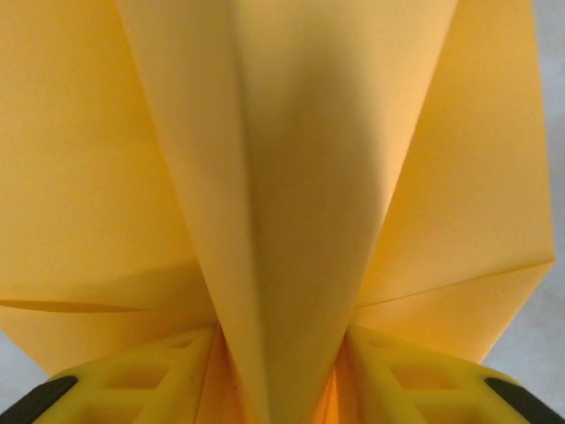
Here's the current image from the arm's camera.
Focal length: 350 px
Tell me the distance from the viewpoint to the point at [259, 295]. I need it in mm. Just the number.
69
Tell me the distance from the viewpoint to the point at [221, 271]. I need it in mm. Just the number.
74
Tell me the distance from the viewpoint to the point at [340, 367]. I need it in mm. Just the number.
89
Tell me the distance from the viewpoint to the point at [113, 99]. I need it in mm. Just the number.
73
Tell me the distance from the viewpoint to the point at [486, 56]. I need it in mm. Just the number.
73
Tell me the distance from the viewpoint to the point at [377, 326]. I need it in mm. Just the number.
86
